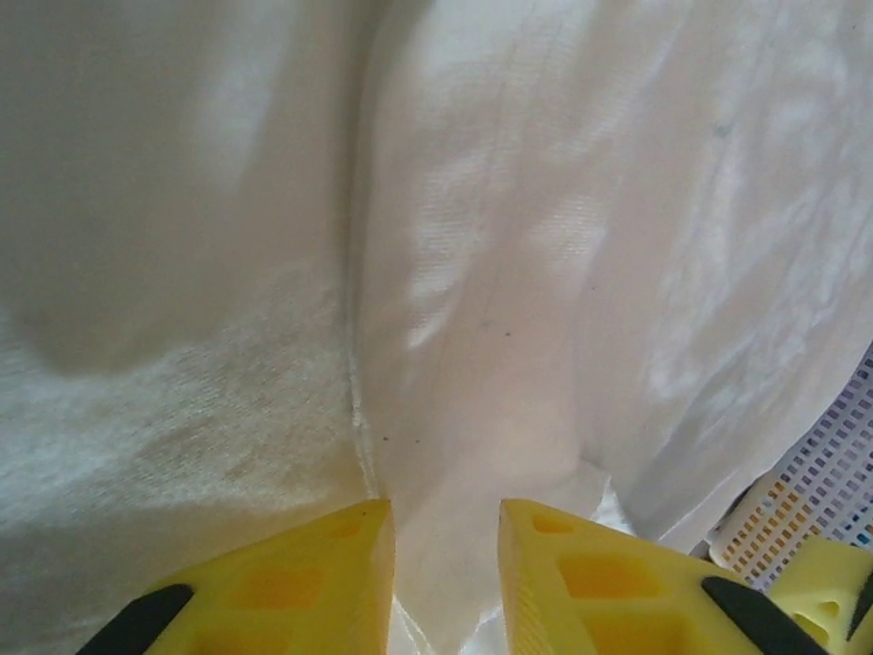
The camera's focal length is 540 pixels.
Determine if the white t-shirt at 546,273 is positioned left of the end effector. no
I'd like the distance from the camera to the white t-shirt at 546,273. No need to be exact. 10cm
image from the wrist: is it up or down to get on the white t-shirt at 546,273 up
